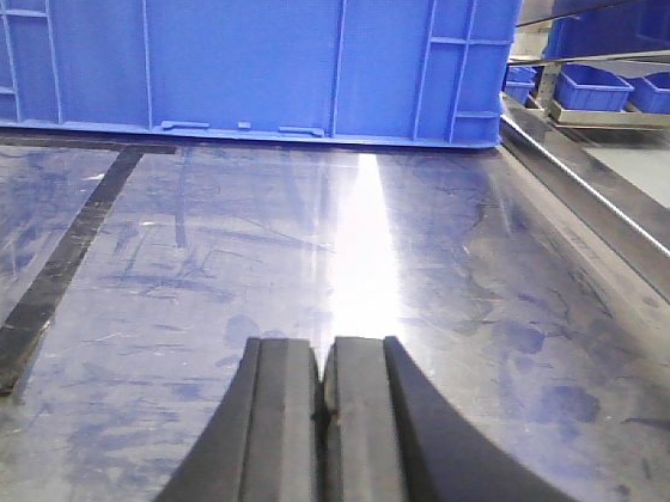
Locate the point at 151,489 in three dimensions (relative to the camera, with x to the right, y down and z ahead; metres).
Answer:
(-0.056, 0.073, 0.185)

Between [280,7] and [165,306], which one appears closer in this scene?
[165,306]

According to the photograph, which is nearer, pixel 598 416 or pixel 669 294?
pixel 598 416

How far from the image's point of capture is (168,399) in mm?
217

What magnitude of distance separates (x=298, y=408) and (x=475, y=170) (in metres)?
0.383

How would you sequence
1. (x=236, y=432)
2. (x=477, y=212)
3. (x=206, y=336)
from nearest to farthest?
(x=236, y=432), (x=206, y=336), (x=477, y=212)

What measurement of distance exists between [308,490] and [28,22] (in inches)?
17.12

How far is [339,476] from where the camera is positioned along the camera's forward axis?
83 mm

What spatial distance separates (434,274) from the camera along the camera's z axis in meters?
0.311

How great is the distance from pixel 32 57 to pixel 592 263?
0.395m

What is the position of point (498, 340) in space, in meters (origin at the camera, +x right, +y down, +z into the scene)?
(0.071, 0.039, 0.266)

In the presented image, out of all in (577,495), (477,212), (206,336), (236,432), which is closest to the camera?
(236,432)

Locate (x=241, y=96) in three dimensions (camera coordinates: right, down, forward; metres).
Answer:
(-0.071, -0.118, 0.445)

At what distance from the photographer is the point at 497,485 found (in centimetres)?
7.0

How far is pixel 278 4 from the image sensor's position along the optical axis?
41.7 centimetres

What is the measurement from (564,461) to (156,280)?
0.188 m

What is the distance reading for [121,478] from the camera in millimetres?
187

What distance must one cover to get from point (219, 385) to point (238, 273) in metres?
0.080

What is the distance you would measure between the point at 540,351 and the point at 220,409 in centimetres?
20.1

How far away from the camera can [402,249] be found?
332 millimetres

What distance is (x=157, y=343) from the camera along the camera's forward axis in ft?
0.798

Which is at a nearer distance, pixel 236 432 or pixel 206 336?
pixel 236 432

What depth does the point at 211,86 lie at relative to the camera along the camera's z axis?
1.443 feet
